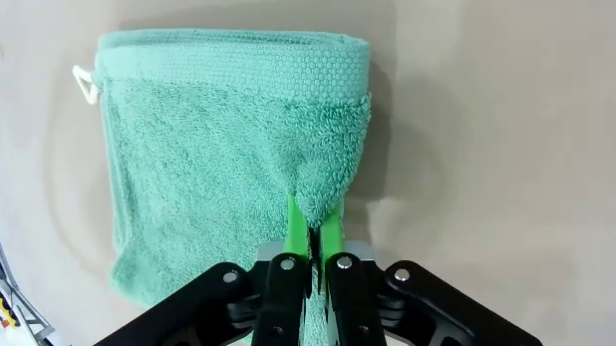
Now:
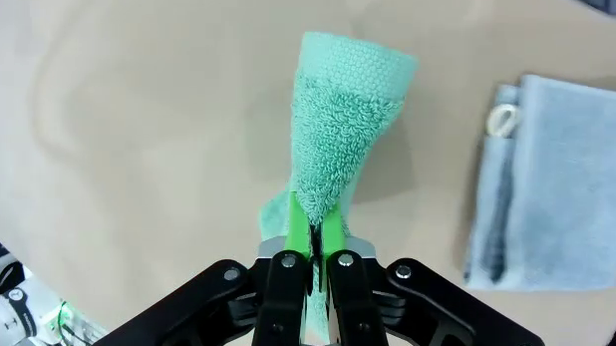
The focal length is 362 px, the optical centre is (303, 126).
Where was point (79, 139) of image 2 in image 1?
[117, 257]
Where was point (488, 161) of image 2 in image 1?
out of view
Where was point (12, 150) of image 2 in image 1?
[45, 251]
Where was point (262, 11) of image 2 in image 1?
[421, 26]
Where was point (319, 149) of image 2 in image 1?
moved
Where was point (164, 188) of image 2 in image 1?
hidden
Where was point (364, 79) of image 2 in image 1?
moved
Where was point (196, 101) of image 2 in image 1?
hidden
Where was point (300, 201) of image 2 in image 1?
moved
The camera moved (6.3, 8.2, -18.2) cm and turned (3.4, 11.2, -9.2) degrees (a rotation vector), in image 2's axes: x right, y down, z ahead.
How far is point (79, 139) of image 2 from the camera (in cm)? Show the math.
In image 1: (117, 257)
Lens distortion: too large to triangulate
Estimated depth ≈ 41.2 cm
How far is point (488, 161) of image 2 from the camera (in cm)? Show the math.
In image 1: out of view, so can't triangulate
Estimated depth ≈ 28.2 cm
